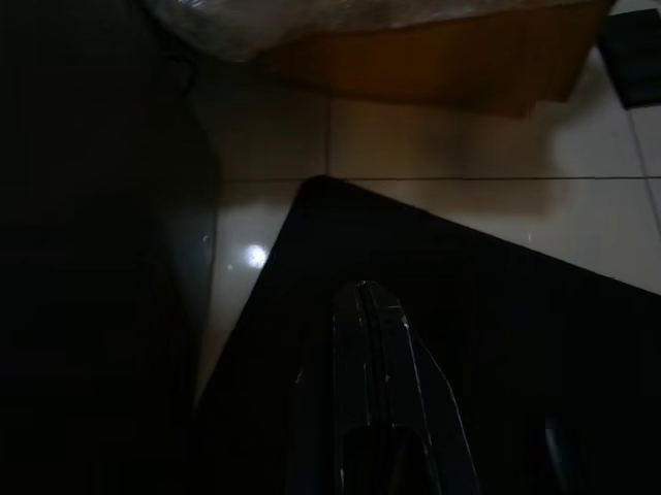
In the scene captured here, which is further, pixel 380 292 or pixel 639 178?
pixel 639 178

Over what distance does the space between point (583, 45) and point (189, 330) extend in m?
0.616

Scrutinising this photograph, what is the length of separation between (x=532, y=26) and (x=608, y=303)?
416 millimetres

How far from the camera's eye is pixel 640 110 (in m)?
0.728

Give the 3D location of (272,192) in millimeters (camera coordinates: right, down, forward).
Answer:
(-104, -95, 691)

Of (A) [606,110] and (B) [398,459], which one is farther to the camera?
(A) [606,110]

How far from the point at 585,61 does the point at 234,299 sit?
0.570 metres

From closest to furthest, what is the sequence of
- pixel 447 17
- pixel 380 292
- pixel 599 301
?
pixel 380 292 → pixel 447 17 → pixel 599 301

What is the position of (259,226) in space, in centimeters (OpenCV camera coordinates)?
(-12.1, -3.7, 66.9)

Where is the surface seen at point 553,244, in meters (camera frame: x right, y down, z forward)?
(0.347, -0.007, 0.655)

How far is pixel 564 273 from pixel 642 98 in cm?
36.8

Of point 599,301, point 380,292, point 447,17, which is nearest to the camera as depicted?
point 380,292

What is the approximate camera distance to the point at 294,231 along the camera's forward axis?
663 millimetres

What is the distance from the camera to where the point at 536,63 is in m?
0.515

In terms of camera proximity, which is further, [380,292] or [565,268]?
[565,268]

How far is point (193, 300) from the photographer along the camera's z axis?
1.876 ft

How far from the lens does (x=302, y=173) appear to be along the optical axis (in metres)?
0.703

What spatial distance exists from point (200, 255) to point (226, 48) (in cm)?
27.7

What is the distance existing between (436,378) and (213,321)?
59.0 centimetres

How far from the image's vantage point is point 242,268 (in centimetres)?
64.4

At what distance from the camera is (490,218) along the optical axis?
67.1cm

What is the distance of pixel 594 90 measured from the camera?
29.25 inches

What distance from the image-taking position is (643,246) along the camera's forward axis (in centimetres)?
65.1
